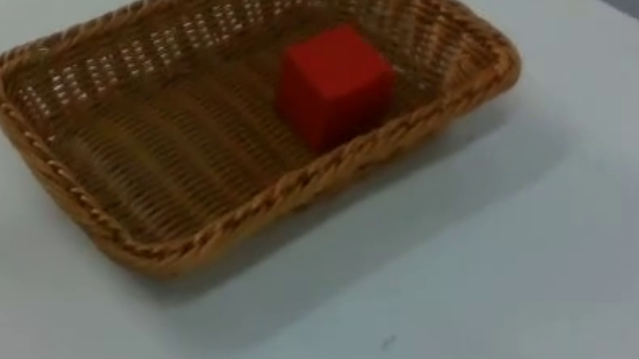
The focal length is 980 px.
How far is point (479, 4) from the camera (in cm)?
74.4
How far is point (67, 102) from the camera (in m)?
0.630
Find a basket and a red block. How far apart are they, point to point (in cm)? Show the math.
Basket: pixel (139, 115), depth: about 64.4 cm
Red block: pixel (337, 83), depth: about 58.5 cm
Difference across the image: about 12.0 cm
Depth difference = 64.4 - 58.5 = 5.9 cm
Distance = sqrt(difference across the image^2 + depth difference^2) = sqrt(12.0^2 + 5.9^2) = 13.4 cm
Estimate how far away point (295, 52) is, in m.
0.602
